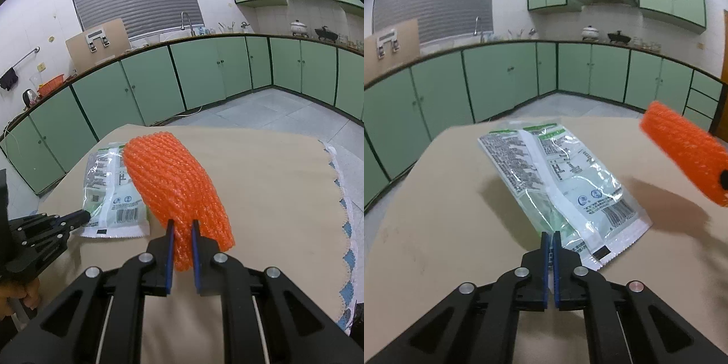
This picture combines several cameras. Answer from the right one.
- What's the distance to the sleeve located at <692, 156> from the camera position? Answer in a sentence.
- From where the picture was taken, the sleeve located at <692, 156> is about 10.2 cm away.
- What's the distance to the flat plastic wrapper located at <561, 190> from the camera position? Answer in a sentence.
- From where the picture was taken, the flat plastic wrapper located at <561, 190> is about 15.0 cm away.
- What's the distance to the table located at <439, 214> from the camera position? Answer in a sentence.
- From where the picture was taken, the table located at <439, 214> is about 16.1 cm away.
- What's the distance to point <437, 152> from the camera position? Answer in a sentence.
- From where the picture was taken, point <437, 152> is about 25.7 cm away.
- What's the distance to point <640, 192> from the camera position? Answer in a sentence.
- From where the picture was taken, point <640, 192> is about 17.8 cm away.
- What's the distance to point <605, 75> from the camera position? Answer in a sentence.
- From where the picture was taken, point <605, 75> is about 171.3 cm away.
